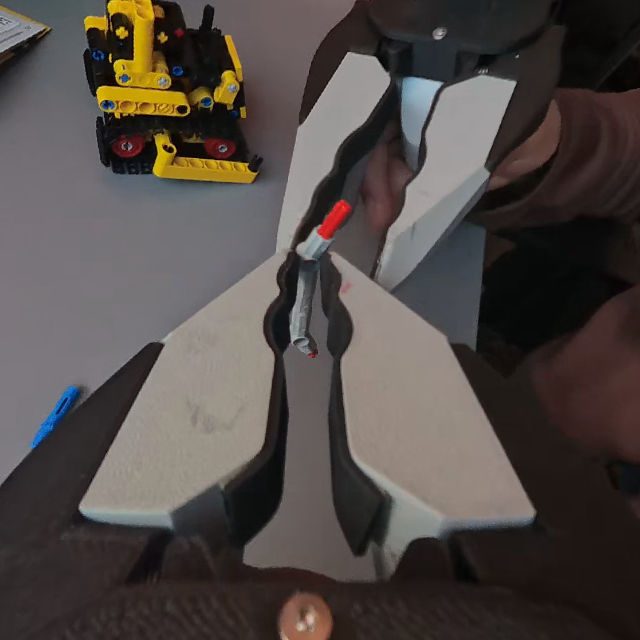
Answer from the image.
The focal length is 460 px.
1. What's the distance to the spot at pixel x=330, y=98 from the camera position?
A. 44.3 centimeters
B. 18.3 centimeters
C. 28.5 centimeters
B. 18.3 centimeters
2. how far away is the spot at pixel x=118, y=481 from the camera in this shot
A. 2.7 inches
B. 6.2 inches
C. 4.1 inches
A. 2.7 inches
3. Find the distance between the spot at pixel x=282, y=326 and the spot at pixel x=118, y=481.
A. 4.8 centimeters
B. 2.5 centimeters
A. 4.8 centimeters
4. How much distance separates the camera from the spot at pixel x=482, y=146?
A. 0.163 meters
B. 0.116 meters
A. 0.163 meters
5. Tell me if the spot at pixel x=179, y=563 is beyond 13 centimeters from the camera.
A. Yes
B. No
B. No
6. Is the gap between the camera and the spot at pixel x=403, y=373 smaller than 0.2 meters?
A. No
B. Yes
B. Yes
